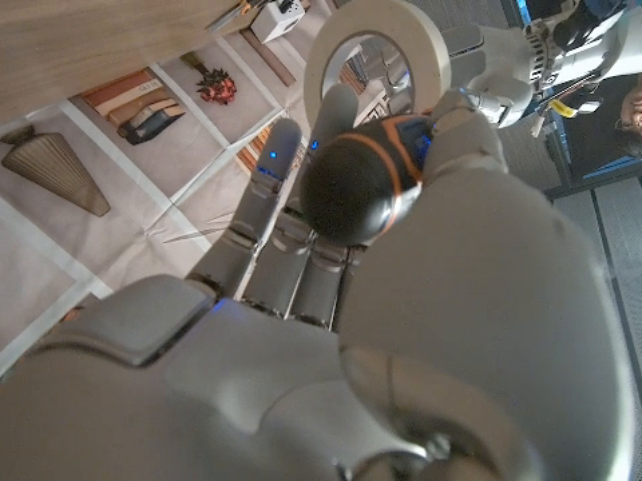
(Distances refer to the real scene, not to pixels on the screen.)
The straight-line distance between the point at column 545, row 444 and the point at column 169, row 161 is 0.579 metres.
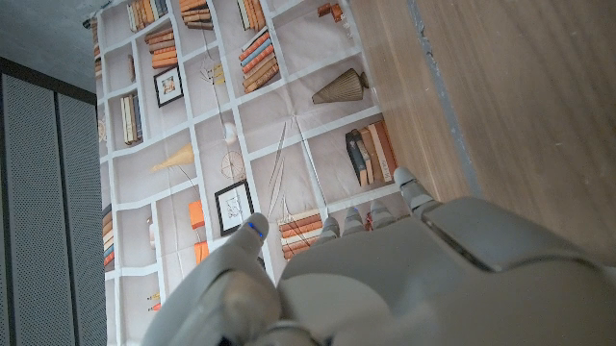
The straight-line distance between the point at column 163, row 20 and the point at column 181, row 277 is 0.747 metres.
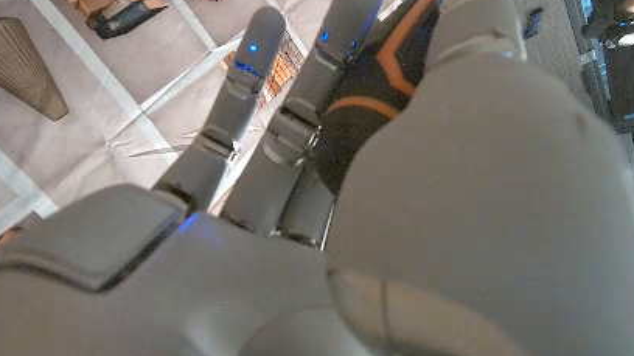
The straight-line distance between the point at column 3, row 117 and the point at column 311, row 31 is 0.555 metres.
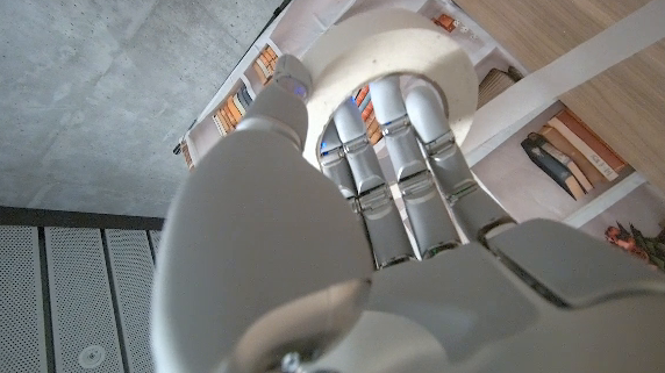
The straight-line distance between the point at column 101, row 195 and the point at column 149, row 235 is 0.315 metres.
